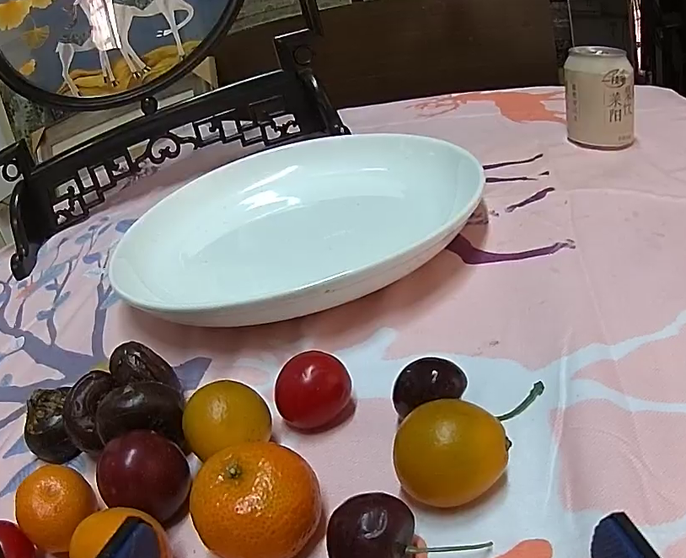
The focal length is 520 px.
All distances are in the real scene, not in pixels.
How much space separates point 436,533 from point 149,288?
0.25 m

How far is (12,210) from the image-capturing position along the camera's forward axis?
19.42 inches

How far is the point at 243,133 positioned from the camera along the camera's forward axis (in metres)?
0.57

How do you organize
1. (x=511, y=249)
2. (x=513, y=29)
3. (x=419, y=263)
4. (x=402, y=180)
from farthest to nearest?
(x=513, y=29), (x=402, y=180), (x=511, y=249), (x=419, y=263)

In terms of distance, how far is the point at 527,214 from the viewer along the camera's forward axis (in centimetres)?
32.4

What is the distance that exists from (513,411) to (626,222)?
0.577ft

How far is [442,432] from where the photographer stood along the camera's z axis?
15.5cm

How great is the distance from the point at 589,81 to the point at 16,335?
523mm

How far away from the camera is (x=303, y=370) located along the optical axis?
0.676 feet

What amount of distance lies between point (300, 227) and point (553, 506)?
0.885ft

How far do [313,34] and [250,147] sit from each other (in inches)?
5.91

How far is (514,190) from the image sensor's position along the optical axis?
0.36 metres

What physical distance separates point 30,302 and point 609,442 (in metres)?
0.46

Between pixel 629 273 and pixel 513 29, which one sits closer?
pixel 629 273

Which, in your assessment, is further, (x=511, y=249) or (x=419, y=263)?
(x=511, y=249)

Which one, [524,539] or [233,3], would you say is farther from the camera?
[233,3]

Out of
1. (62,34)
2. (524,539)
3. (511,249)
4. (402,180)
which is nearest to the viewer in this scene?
(524,539)

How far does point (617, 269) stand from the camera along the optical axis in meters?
0.25

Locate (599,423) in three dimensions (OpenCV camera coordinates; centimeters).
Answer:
(9.7, 5.2, 17.3)

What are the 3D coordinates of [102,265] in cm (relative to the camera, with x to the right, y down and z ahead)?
(-21.3, -1.9, 42.9)

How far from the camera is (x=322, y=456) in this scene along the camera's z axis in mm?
196

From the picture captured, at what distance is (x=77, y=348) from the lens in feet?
1.04

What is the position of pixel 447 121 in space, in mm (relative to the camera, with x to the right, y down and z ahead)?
(112, -178, 553)
